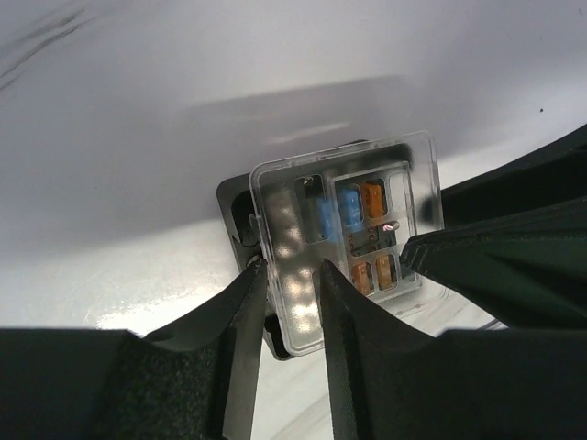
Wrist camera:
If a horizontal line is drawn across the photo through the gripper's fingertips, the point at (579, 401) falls below it.
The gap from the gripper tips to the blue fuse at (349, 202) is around 0.040 m.
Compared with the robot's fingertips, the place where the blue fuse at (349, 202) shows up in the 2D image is higher.
